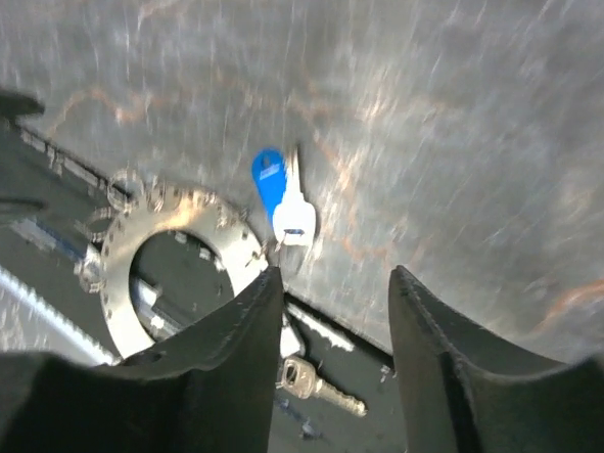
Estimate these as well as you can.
Operator: How far is the point at (10, 275) from me, looking through this camera?
(A) 37cm (B) 20cm
Robot: A
Operator: How far is the point at (119, 194) from me, looking through this camera?
(A) 62cm (B) 31cm (C) 44cm
Robot: B
Operator: How far is the point at (307, 206) from me, looking through this camera?
(A) 24cm (B) 46cm
Robot: A
Operator: How far is the point at (247, 362) from me, looking through this camera?
(A) 16cm (B) 33cm (C) 7cm (D) 70cm
Robot: C
Operator: How far is the point at (328, 133) from me, looking through this camera?
(A) 44cm (B) 23cm
Robot: B
Operator: How far is the point at (510, 195) from me, looking through this camera?
(A) 19cm (B) 36cm
Robot: A
Operator: Length of the straight line joining the point at (10, 275) and the point at (307, 206)?
(A) 50cm (B) 27cm
Robot: B
Operator: I'd like the distance from the camera to the point at (65, 178).
(A) 63cm (B) 9cm (C) 33cm (D) 17cm
Robot: C
